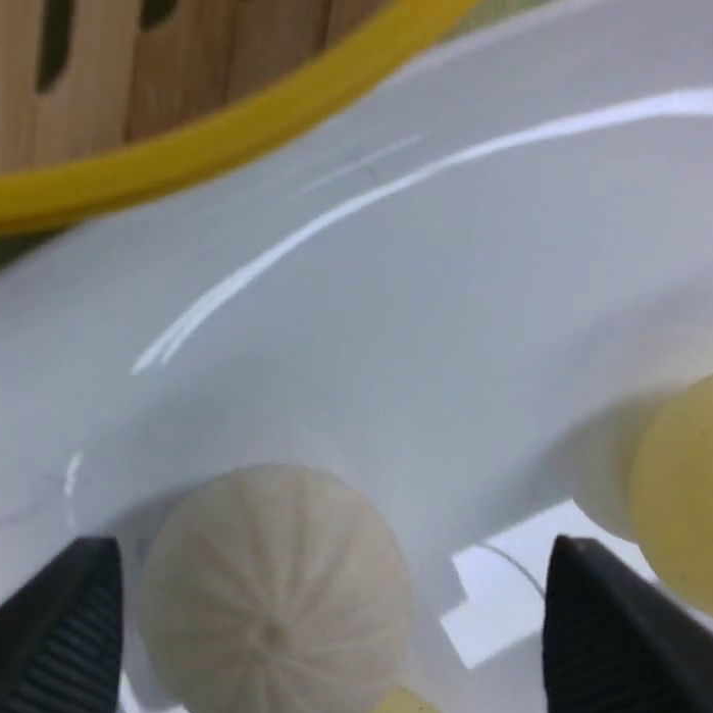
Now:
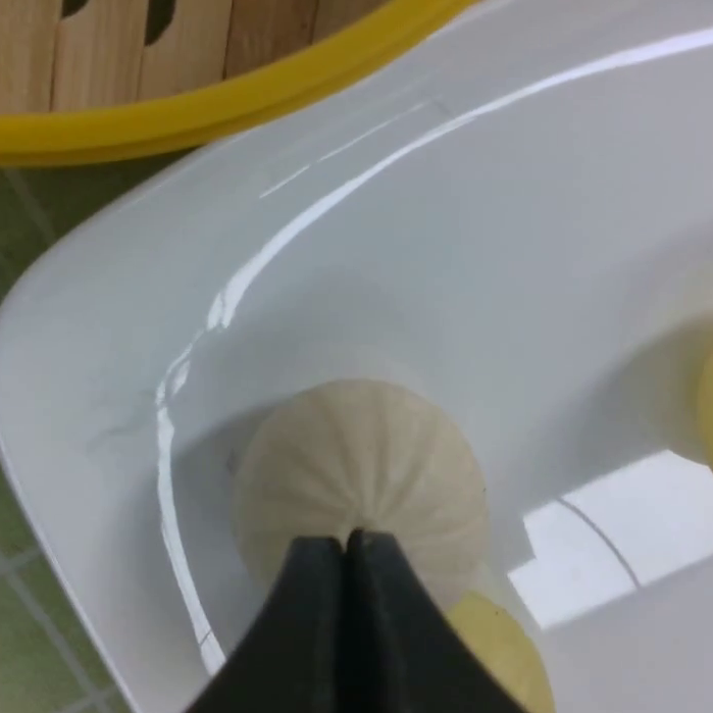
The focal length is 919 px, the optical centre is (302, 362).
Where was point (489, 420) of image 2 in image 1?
[417, 499]
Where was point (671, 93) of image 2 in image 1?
[608, 166]
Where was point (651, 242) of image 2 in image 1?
[586, 317]
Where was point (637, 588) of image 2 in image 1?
hidden
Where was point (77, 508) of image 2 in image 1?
out of view
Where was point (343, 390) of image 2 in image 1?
[262, 476]
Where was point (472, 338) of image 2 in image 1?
[401, 414]
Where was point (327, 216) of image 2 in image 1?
[248, 288]
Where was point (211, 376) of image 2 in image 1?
[121, 456]
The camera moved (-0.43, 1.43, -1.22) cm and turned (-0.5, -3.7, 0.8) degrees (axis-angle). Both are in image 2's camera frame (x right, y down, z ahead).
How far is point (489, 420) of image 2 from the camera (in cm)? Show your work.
In image 1: (417, 499)
Lens distortion: small
With the camera's turn undone = (417, 499) rotated by (0.5, 3.7, -0.8) degrees = (480, 490)
Parallax in y = 490 - 420 = 70 px
Pixels from centre = 490 - 362 = 128 px
Depth = (focal length * move down - pixels from centre * move ahead) / parallax = (919 * 1.43 - 128 * (-1.22)) / 70 = (1314.17 - (-156.16)) / 70 = 1470.33 / 70 = 21.0 cm
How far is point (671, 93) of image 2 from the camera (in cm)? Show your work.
In image 1: (608, 166)
Lens distortion: small
With the camera's turn undone = (608, 166) rotated by (0.5, 3.7, -0.8) degrees = (673, 148)
Parallax in y = 148 - 93 = 55 px
Pixels from centre = 148 - 362 = -214 px
Depth = (focal length * move down - pixels from centre * move ahead) / parallax = (919 * 1.43 - (-214) * (-1.22)) / 55 = (1314.17 - 261.08) / 55 = 1053.09 / 55 = 19.1 cm
